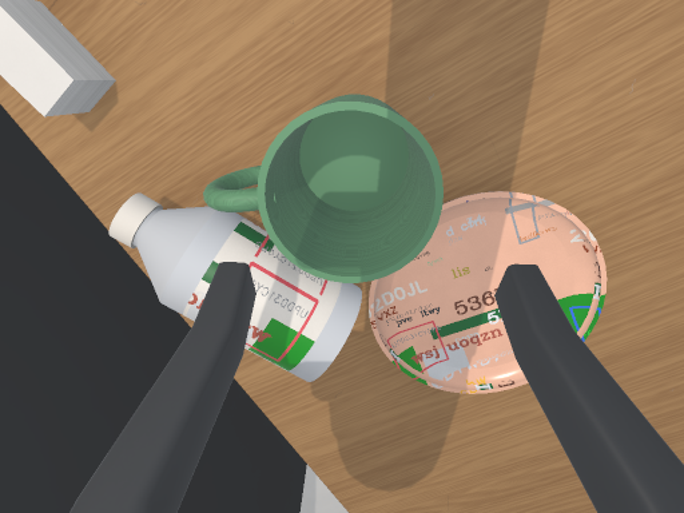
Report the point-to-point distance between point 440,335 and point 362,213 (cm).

approximately 11 centimeters

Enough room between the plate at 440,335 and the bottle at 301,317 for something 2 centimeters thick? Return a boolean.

false

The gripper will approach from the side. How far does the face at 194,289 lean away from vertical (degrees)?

approximately 86°

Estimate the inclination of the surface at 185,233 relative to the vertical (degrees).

approximately 34°

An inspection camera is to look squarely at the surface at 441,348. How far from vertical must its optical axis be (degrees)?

approximately 0°

